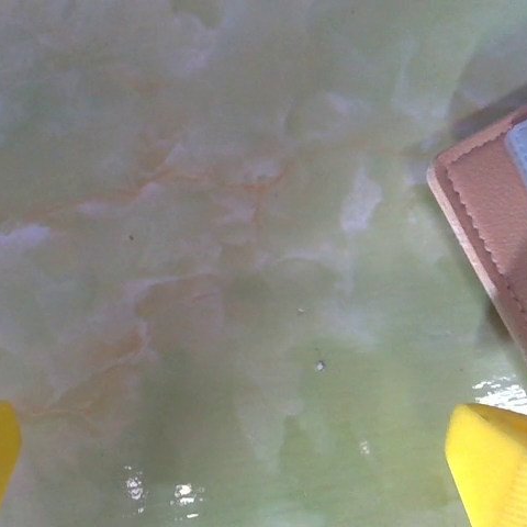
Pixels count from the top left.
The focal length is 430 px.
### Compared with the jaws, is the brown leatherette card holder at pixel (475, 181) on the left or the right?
Right

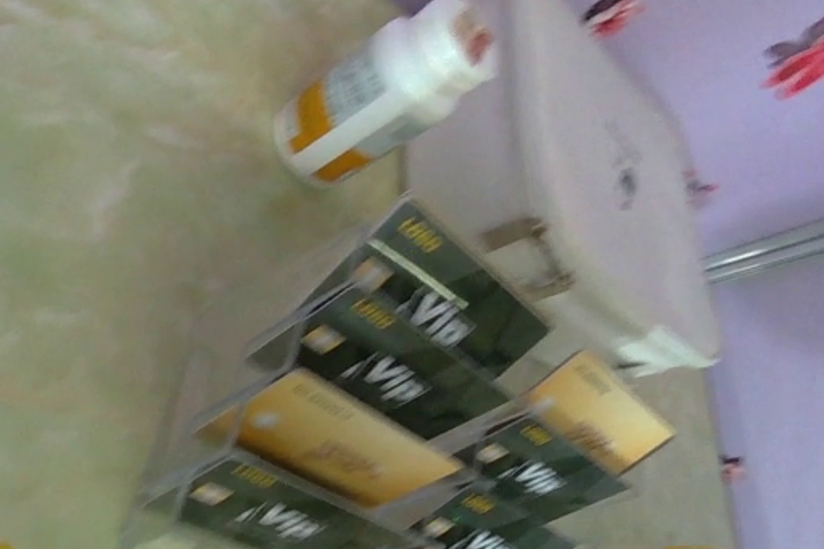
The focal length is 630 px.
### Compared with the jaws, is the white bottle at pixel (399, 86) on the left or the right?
Right

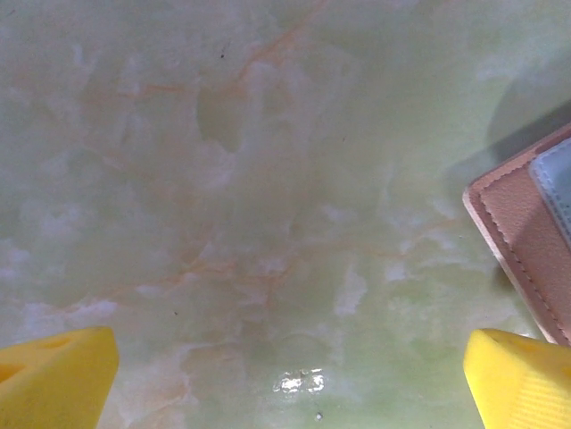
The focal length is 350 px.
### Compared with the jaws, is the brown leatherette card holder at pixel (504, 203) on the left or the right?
Right

